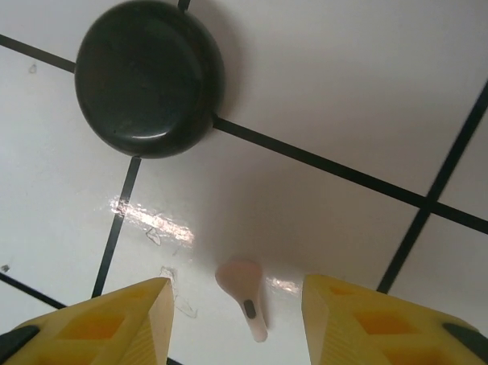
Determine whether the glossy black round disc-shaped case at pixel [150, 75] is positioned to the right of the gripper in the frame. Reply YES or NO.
NO.
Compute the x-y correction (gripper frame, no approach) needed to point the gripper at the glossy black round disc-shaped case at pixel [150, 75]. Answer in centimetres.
Left: 2.6 cm, up: 5.6 cm.
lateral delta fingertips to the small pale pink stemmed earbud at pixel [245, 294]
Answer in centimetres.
Right: 0.3 cm.
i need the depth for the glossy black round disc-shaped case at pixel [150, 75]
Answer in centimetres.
9.6 cm.
